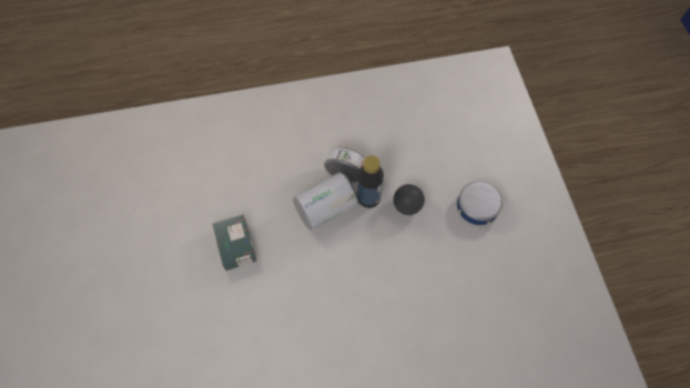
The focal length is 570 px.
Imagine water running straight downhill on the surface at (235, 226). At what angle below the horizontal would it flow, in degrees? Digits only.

0

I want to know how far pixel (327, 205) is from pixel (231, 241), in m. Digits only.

0.20

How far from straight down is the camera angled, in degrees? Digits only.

25

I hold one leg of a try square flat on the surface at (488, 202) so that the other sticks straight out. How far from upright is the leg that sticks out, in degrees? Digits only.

0

